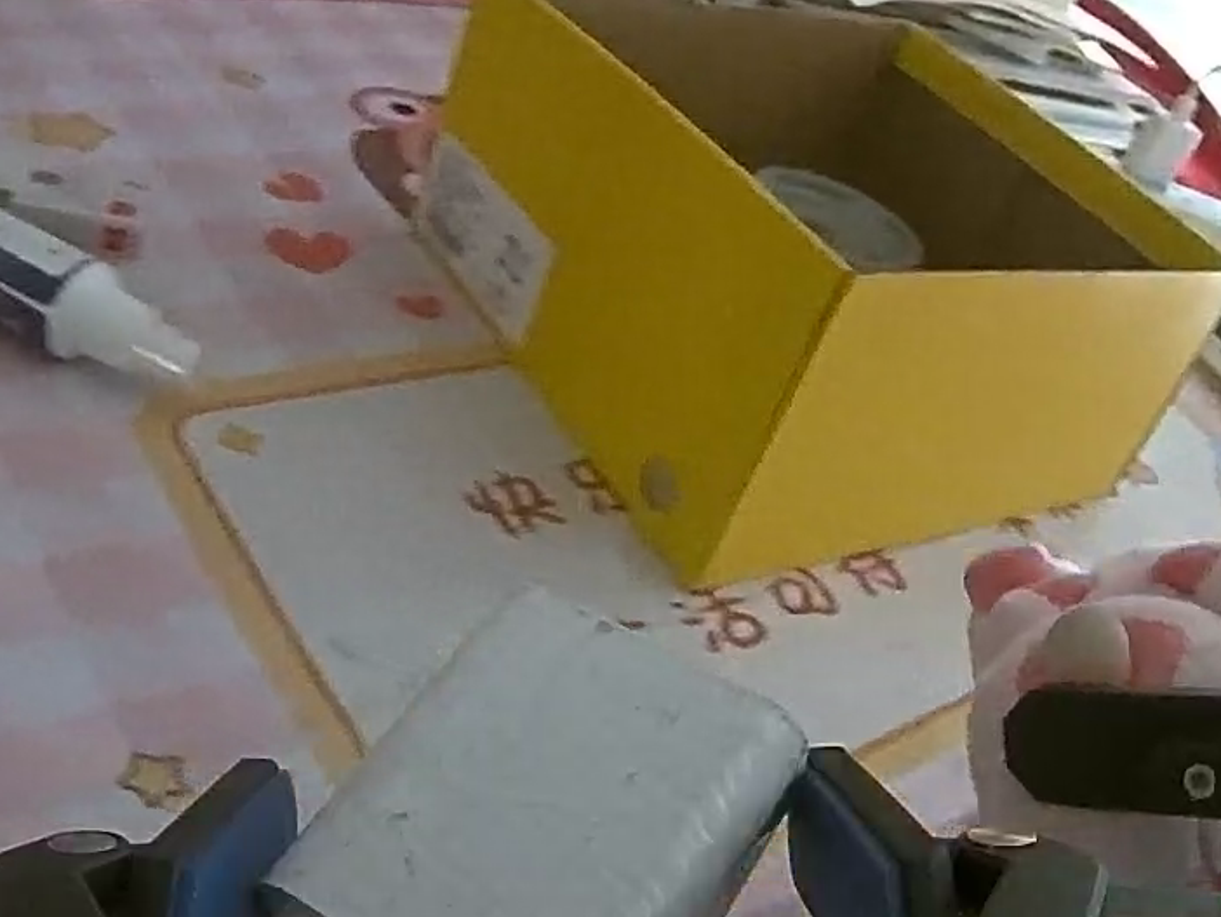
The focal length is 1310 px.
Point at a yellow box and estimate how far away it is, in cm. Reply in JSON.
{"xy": [783, 408], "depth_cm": 35.8}
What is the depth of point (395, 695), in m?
0.336
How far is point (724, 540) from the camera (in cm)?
39.0
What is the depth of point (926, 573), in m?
0.447
